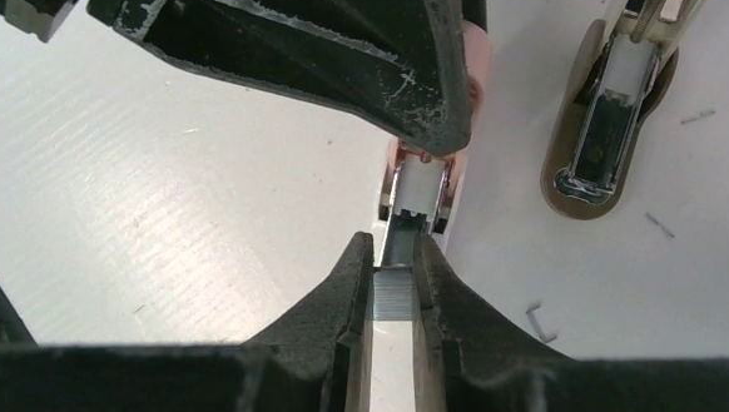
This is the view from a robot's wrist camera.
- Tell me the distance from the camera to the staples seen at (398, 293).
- Approx. 0.156 metres
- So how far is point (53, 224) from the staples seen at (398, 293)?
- Approx. 0.141 metres
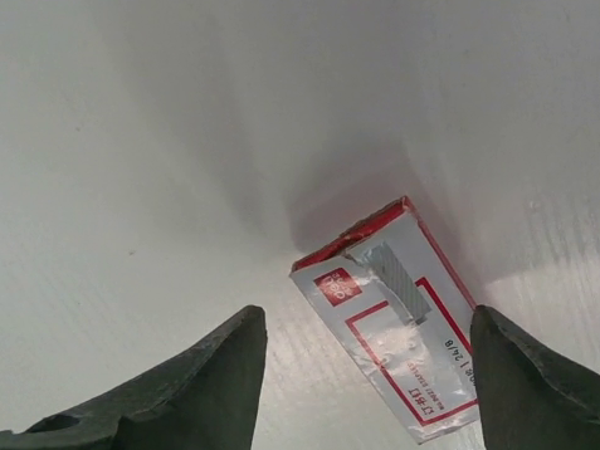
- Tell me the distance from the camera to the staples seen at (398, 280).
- Approx. 0.148 metres
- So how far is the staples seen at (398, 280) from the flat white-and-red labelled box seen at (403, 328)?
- Approx. 0.015 metres
